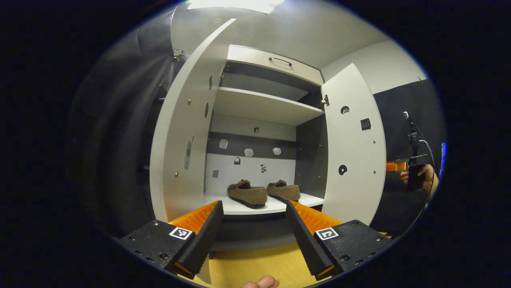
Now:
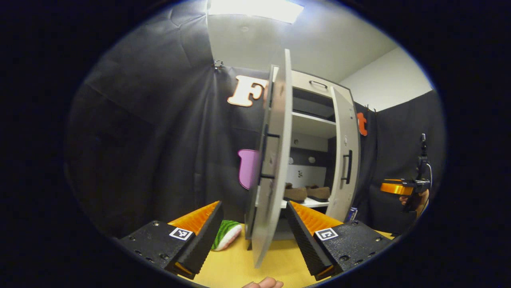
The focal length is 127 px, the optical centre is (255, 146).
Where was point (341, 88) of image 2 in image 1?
[310, 68]
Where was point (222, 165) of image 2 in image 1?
hidden
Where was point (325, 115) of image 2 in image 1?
[294, 97]
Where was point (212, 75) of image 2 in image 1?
[169, 64]
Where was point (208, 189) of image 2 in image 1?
hidden
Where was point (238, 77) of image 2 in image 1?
hidden
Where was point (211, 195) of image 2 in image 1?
hidden
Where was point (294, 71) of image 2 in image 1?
[250, 48]
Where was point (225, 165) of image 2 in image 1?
hidden
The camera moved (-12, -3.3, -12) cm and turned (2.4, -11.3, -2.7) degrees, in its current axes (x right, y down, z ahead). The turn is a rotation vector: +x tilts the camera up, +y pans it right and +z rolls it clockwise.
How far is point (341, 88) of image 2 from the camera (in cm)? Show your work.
Same point in image 1: (310, 68)
Lens distortion: too large to triangulate
Estimated depth ≈ 58.7 cm
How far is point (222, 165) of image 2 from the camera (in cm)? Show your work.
Same point in image 1: hidden, so can't triangulate
Estimated depth ≈ 76.7 cm
